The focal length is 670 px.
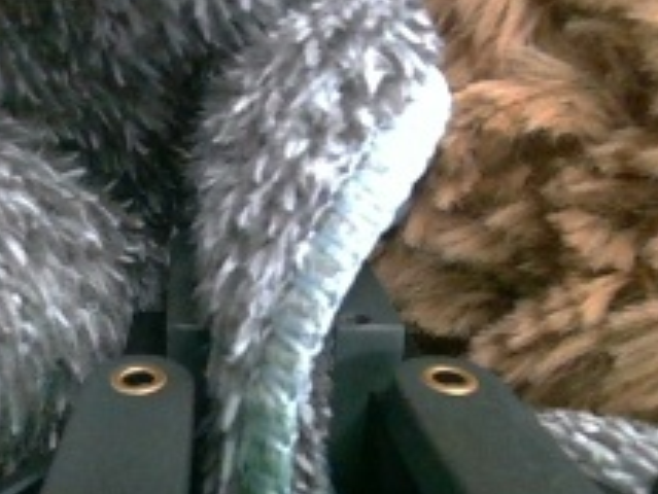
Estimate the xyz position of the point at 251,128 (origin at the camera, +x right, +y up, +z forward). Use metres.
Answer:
(-0.011, 0.017, 0.095)

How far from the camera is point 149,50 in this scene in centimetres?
12.0

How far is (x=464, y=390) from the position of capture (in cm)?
7.8

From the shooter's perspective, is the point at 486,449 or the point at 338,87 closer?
the point at 486,449

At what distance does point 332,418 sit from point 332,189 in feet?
0.091

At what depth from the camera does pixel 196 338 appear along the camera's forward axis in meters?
0.083

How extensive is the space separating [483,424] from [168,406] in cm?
3.3

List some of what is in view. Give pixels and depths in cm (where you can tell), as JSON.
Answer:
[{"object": "stitched pale blue-green hem", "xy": [301, 368], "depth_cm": 7.5}, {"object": "brown plush", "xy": [641, 152]}]

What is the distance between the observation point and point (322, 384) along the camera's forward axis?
0.079 meters

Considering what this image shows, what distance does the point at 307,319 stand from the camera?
0.077 meters

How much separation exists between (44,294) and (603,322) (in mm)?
84

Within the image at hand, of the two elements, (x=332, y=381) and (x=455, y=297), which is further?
(x=455, y=297)

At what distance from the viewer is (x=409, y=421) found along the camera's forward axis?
73 mm

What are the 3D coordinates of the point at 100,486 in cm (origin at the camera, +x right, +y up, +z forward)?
(-2.0, -2.1, 5.6)

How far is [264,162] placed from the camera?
0.090 metres

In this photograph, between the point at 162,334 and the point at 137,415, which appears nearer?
the point at 137,415

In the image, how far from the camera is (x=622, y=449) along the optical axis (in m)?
0.085
